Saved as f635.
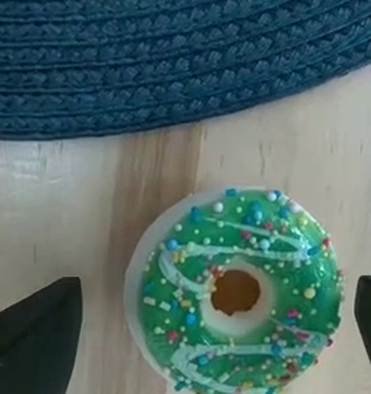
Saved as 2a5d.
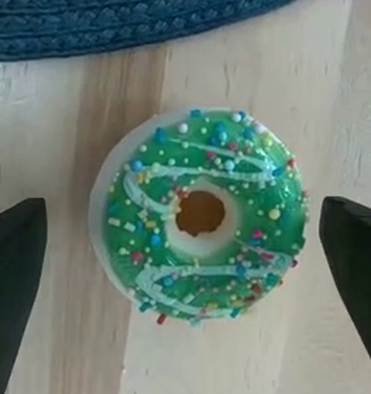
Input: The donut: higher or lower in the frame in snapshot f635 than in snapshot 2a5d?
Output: lower
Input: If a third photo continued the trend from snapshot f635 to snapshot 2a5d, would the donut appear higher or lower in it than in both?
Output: higher
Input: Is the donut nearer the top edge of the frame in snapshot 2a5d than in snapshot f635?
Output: yes
